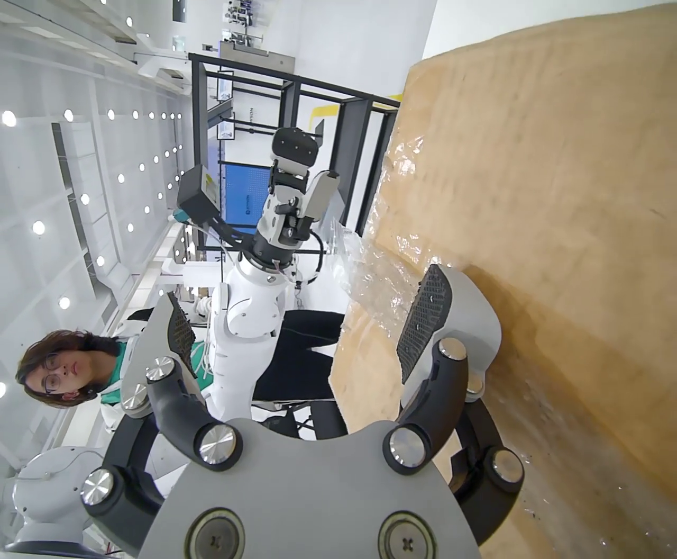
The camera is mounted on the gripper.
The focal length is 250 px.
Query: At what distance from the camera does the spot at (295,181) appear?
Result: Roughly 315 mm from the viewpoint.
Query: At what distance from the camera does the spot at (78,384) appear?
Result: Roughly 801 mm from the viewpoint.
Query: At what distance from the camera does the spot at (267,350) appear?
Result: Roughly 420 mm from the viewpoint.
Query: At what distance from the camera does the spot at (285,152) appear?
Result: Roughly 302 mm from the viewpoint.
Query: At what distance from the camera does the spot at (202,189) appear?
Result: Roughly 255 mm from the viewpoint.
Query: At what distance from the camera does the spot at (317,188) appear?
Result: Roughly 234 mm from the viewpoint.
